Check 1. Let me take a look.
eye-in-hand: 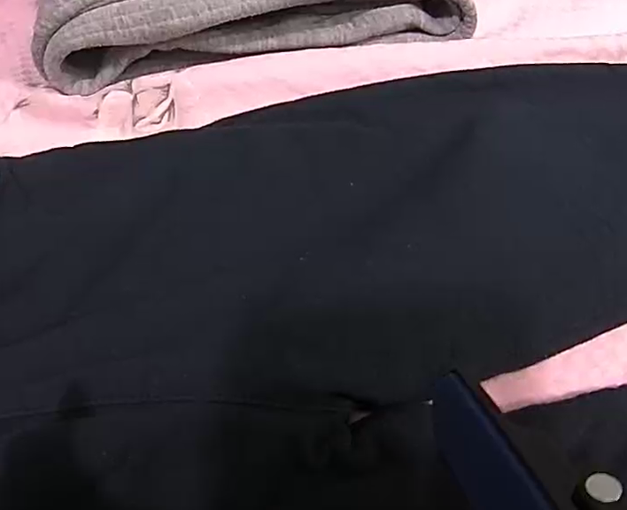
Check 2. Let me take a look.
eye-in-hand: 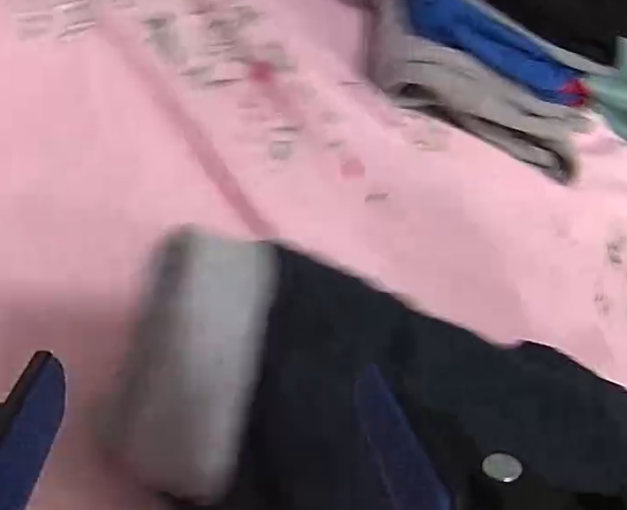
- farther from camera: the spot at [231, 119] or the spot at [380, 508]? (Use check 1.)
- The spot at [231, 119].
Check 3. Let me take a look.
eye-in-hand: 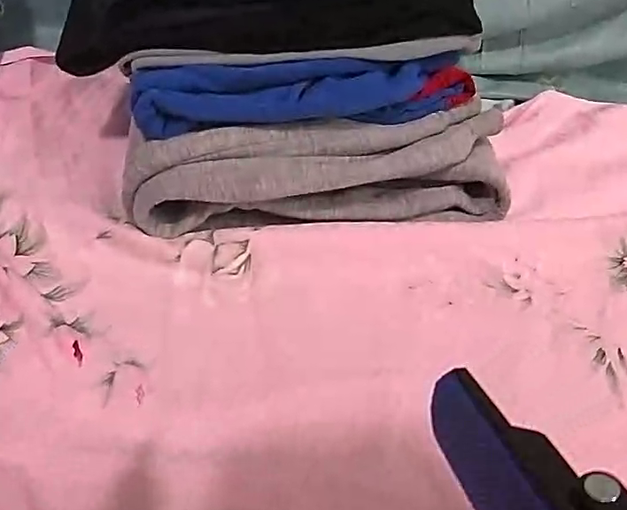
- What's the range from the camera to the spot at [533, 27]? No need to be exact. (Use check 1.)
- 30 centimeters from the camera.
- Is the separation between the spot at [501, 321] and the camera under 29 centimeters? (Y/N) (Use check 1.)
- Y.
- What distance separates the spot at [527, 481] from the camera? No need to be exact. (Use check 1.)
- 8 centimeters from the camera.
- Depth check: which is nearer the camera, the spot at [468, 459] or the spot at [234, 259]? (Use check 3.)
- Closer: the spot at [468, 459]
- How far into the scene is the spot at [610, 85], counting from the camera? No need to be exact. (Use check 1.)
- Roughly 27 centimeters from the viewpoint.
